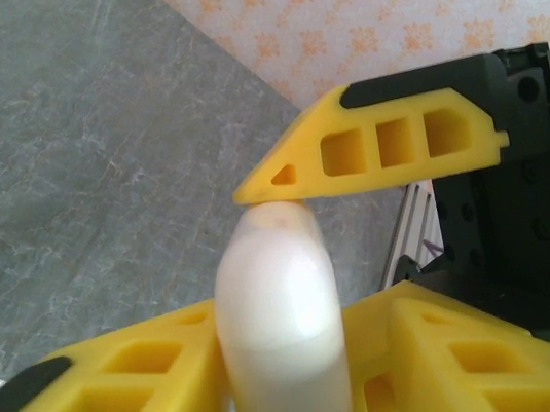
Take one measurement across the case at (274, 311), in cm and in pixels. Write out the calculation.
True span: about 2.1 cm
Edge pixels: (216, 319), (339, 303)
Span in the image = sqrt((339 - 216)^2 + (319 - 303)^2) = 124 px
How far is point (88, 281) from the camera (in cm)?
36.4
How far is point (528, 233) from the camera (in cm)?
11.6
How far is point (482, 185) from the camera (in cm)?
13.2
